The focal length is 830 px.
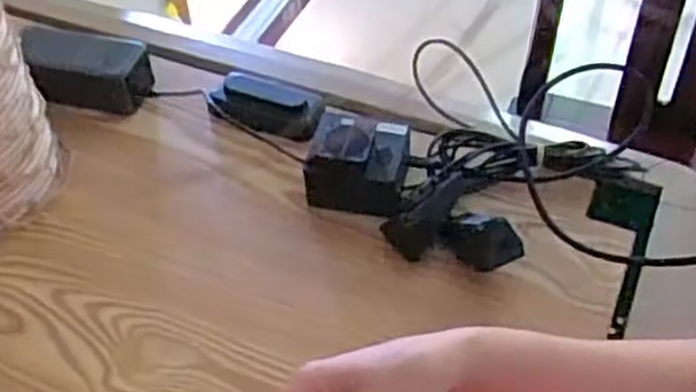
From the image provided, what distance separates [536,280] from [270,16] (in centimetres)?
173.5

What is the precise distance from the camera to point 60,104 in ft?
2.555

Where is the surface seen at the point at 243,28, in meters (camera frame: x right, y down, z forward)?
(-0.288, -0.461, 2.267)

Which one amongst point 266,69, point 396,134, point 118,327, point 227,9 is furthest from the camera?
point 227,9

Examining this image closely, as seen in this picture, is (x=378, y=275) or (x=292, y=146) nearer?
(x=378, y=275)

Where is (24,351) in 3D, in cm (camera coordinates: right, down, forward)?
(-23.7, 11.3, 61.5)

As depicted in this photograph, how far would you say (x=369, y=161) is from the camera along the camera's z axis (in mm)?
668

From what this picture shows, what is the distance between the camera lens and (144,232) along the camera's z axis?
69.6cm

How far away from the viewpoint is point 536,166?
695 mm

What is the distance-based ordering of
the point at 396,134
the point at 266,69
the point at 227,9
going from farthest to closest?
the point at 227,9
the point at 266,69
the point at 396,134

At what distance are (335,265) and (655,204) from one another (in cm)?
28.0

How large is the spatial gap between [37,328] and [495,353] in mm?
361

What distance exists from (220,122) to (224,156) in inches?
1.42

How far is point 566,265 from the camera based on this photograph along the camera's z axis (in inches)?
25.50

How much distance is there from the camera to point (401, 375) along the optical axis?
1.385ft

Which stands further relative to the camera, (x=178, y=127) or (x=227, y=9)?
(x=227, y=9)

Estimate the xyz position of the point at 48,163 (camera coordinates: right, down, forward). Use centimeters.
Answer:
(-25.9, -2.8, 72.1)

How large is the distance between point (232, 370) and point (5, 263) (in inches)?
8.51

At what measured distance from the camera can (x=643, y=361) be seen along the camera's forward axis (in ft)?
1.568

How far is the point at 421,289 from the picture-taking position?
63.2cm

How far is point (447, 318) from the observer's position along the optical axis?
24.59 inches

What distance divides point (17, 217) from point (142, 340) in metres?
0.172

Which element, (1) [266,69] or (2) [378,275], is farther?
(1) [266,69]
